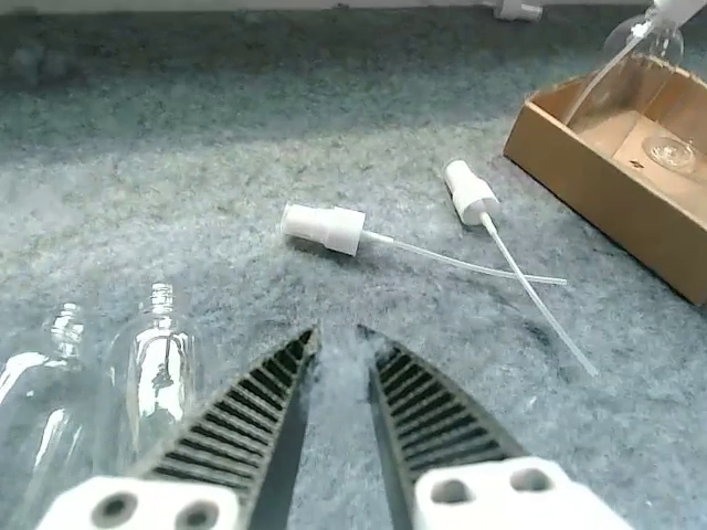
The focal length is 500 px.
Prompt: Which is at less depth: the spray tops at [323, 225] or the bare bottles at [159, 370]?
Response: the bare bottles

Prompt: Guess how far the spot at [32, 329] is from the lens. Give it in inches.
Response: 8.4 inches

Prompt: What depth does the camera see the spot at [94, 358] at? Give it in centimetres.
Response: 20.8 centimetres

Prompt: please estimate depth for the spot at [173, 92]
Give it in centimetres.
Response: 33.0 centimetres

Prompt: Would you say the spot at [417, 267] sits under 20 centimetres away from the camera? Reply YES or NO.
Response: NO

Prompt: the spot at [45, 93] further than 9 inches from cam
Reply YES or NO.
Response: YES

